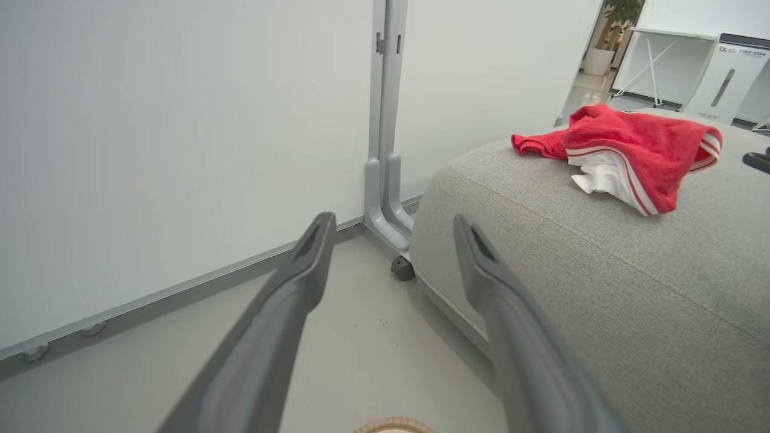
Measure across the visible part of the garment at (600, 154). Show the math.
True size ~ 22.7 cm
Edges: (512, 138), (690, 172)
Size in the image = sqrt((690 - 512)**2 + (172 - 138)**2) = 181 px
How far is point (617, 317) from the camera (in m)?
0.300
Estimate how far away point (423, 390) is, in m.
0.493
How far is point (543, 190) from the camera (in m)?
0.396
